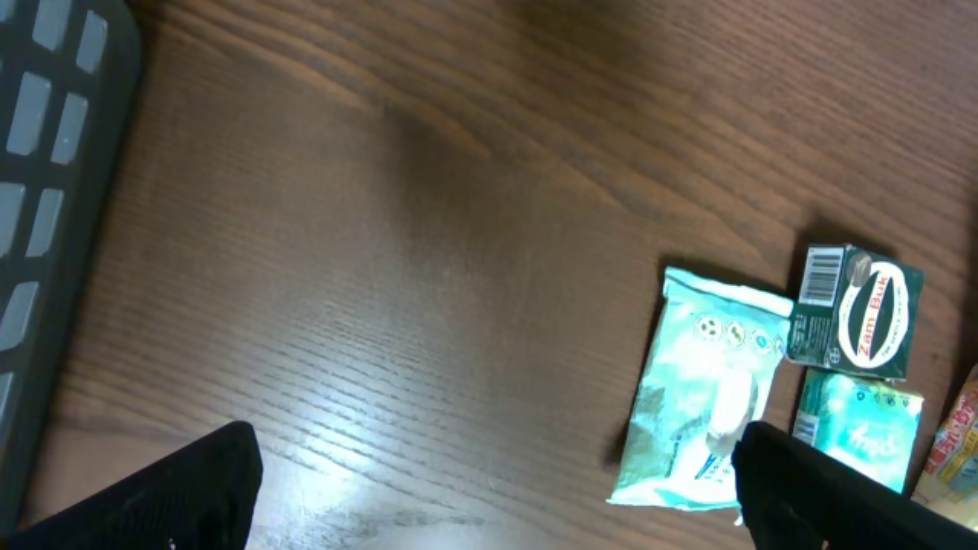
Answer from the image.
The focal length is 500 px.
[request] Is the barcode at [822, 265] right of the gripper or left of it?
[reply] right
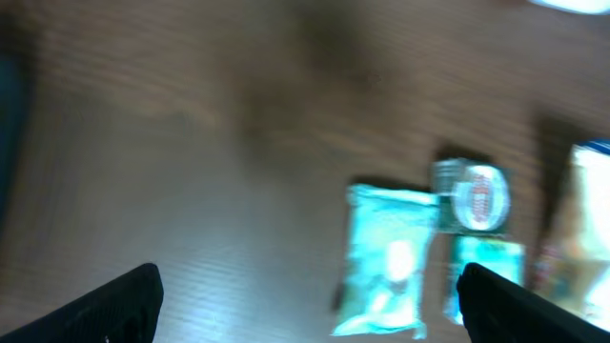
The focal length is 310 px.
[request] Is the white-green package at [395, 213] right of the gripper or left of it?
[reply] right
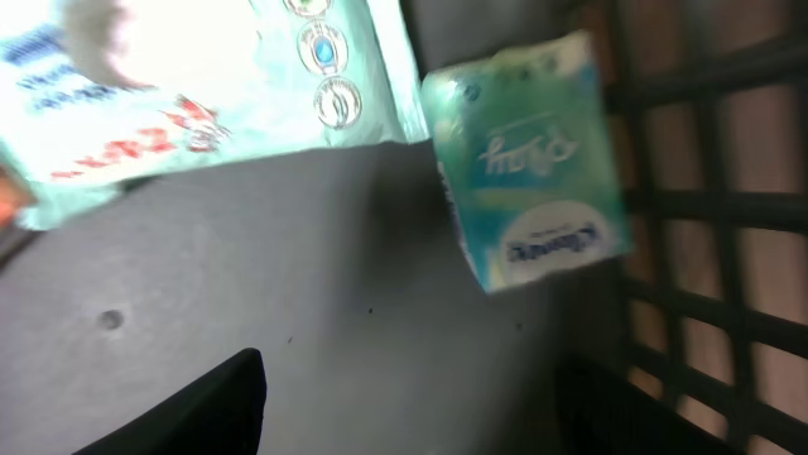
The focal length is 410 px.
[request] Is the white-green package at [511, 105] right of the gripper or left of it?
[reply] right
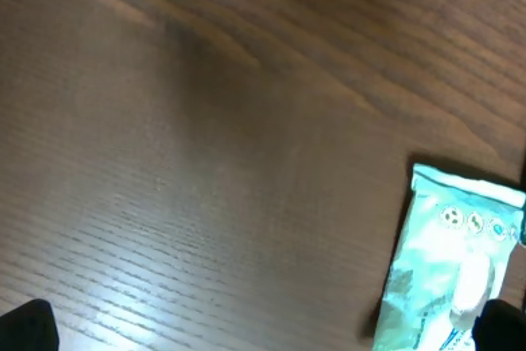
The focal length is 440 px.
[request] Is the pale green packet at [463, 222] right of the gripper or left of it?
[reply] right
